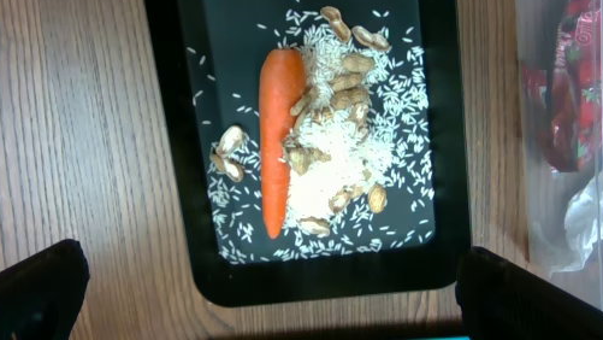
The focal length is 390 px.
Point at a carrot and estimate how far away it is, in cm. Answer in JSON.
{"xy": [284, 75], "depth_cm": 25.5}
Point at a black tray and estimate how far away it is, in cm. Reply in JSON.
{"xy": [414, 268], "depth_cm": 29.5}
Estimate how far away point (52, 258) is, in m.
0.082
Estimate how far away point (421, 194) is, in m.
0.289
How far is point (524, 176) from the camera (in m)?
0.286
